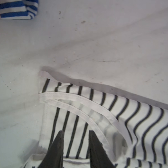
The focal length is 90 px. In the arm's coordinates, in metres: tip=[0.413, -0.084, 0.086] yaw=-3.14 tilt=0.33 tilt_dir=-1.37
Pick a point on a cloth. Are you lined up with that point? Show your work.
Cloth: pixel (148, 123)
Going straight down, the gripper lands at: (78, 110)
Offset right in the image ≈ 0.113 m
Offset up in the image ≈ -0.019 m
Image right, in the arm's axes = (cos(yaw), sin(yaw)) = (cos(-3.14), sin(-3.14)) = (-1.000, -0.002)
Image up, in the arm's axes = (-sin(yaw), cos(yaw)) = (0.002, -1.000)
Move = offset right × image right + offset up × image up = 0.113 × (-1.000, -0.002) + (-0.019) × (0.002, -1.000) = (-0.113, 0.019) m
New position = tip + move = (0.413, -0.084) + (-0.113, 0.019) = (0.300, -0.065) m
Length of the move = √((-0.113)² + 0.019²) = 0.115 m
Lined up (within 0.02 m)? 0.115 ≥ 0.02, so no
